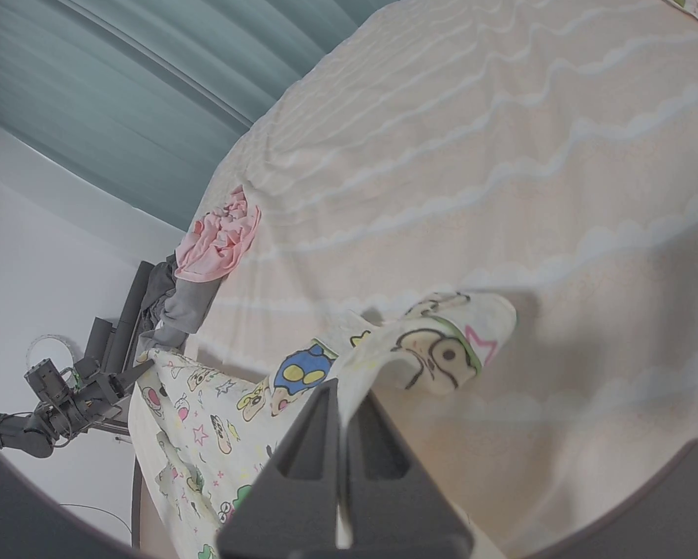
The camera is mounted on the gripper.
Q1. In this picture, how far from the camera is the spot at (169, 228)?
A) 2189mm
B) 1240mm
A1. A

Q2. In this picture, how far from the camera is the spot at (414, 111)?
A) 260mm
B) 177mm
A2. A

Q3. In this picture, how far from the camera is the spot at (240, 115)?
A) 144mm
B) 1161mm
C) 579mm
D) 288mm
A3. B

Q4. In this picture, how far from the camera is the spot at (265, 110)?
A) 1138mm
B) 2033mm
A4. A

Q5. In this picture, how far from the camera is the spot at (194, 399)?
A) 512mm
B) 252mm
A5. B

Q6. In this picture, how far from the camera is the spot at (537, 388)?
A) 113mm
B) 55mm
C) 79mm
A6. A

